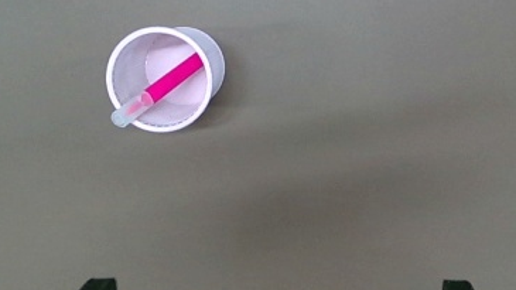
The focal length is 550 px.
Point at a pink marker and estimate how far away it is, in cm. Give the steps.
Pixel: (191, 65)
Opposite edges: (115, 122), (201, 60)
Apparent span = sqrt((201 - 115)^2 + (122 - 60)^2) = 106 px
Actual span ≈ 9.4 cm
Distance = focal length * actual span / apparent span = 550 * 9.4 / 106 = 48.8 cm
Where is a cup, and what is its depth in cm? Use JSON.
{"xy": [173, 115], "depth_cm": 50.8}
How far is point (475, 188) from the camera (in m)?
0.583
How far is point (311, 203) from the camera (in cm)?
58.1
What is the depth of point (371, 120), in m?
0.570
